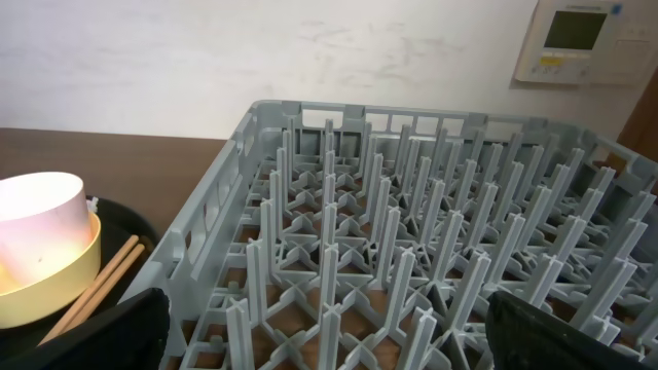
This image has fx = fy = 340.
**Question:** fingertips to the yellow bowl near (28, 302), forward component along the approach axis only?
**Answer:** Around 116 mm to go.

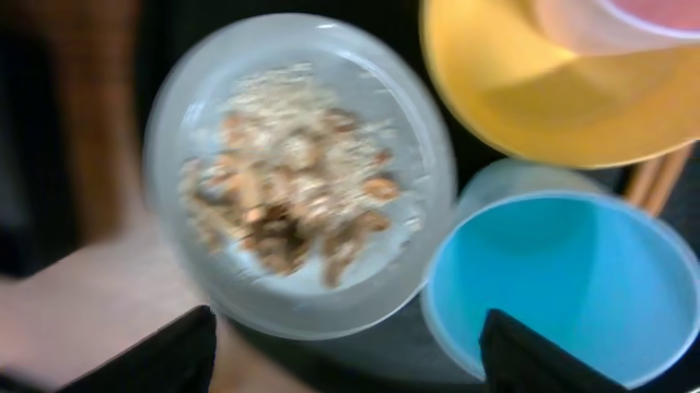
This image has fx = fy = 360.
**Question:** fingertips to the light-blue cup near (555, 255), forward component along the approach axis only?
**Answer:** Around 80 mm to go.

